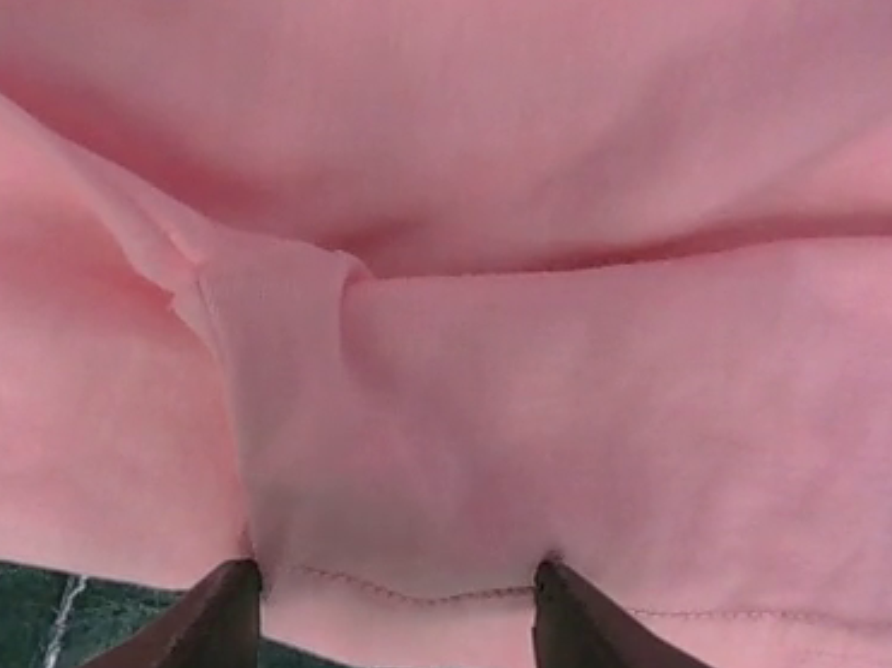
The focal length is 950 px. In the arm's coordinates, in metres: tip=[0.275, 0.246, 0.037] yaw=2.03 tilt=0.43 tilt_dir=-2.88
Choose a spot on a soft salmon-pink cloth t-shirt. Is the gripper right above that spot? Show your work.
Soft salmon-pink cloth t-shirt: at (405, 239)
Going straight down, the gripper lands at: (387, 569)
Offset right in the picture ≈ 0.005 m
Offset up in the picture ≈ 0.050 m
Picture right, in the arm's axes = (cos(yaw), sin(yaw)) = (cos(2.03), sin(2.03)) = (-0.443, 0.896)
Picture up, in the arm's axes = (-sin(yaw), cos(yaw)) = (-0.896, -0.443)
Move = offset right × picture right + offset up × picture up = 0.005 × (-0.443, 0.896) + 0.050 × (-0.896, -0.443) = (-0.047, -0.018) m
New position = tip + move = (0.275, 0.246) + (-0.047, -0.018) = (0.228, 0.228) m
Length of the move = √((-0.047)² + (-0.018)²) = 0.050 m
Lined up (within 0.02 m)? 0.050 ≥ 0.02, so no
